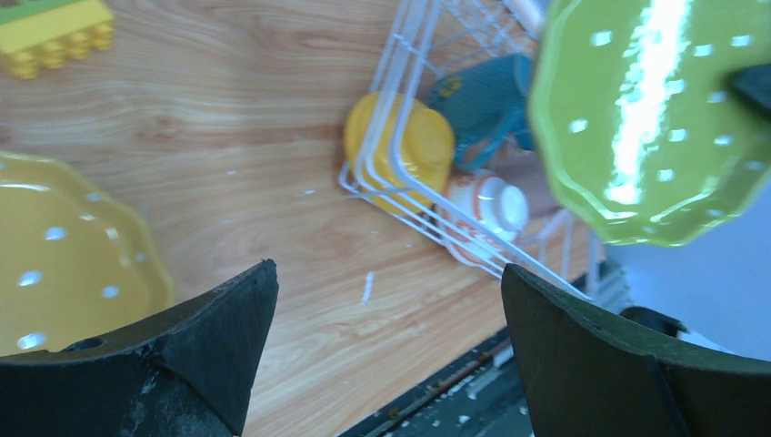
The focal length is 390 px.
To approach the small yellow grid block located at (55, 35) from its side facing toward the gripper, should you come in from the left or right, in the camera's view?
Right

If the blue mug located at (477, 96) and the small yellow grid block located at (55, 35) were swept rightward together in the camera's view, which of the small yellow grid block located at (55, 35) or the blue mug located at (477, 96) would be at the back, liable to be bumped from behind?
The small yellow grid block

If this photo were rotated 90 degrees clockwise, would the plate located at (654, 145) end up nearer the bottom or top?
Bottom

Which vertical line of a 3x3 composition grid lies closer to the plate located at (654, 145): right or left?
Right

Which of the blue mug located at (477, 96) or the small yellow grid block located at (55, 35) could the wrist camera touch with a longer straight move?
The blue mug

